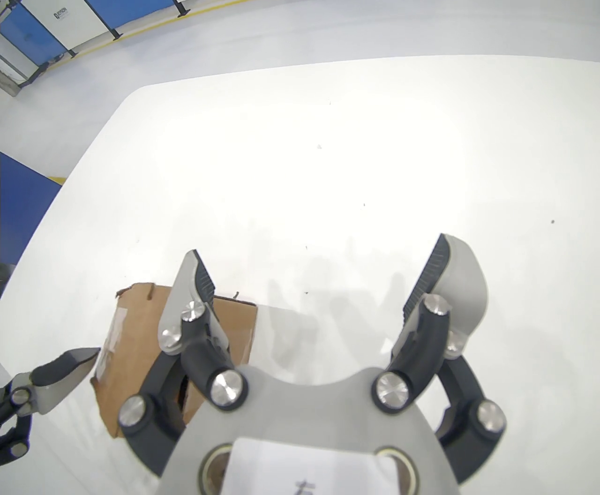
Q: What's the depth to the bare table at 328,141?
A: 29.7 cm
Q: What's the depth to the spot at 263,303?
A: 22.8 cm
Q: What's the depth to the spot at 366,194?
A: 25.3 cm
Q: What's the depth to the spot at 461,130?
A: 25.7 cm
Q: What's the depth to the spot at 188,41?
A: 217.7 cm
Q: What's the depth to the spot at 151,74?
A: 209.5 cm
